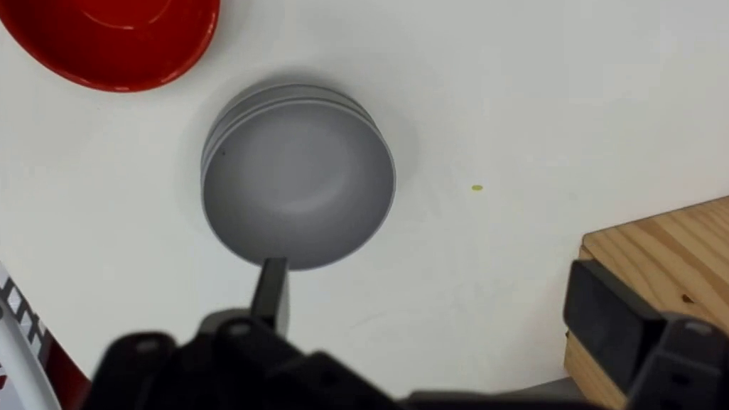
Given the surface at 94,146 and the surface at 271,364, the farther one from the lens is the surface at 94,146.
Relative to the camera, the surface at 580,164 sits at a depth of 65.6 cm.
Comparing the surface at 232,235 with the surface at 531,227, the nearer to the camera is the surface at 232,235.
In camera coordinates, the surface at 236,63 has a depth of 48.4 cm.
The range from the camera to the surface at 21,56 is 43.7 cm.
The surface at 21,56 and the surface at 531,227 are 60.1 cm apart.
